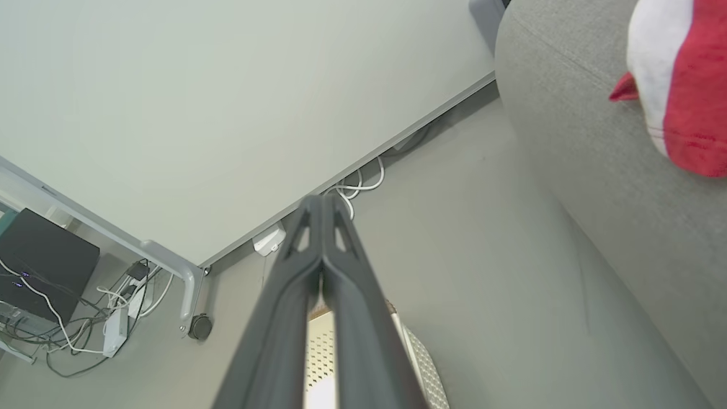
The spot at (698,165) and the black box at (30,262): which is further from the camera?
The black box at (30,262)
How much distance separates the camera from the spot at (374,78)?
Approx. 695 mm
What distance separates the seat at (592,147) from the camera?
Approx. 269 mm
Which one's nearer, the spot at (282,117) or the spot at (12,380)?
The spot at (282,117)
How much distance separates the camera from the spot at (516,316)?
Approx. 530 mm
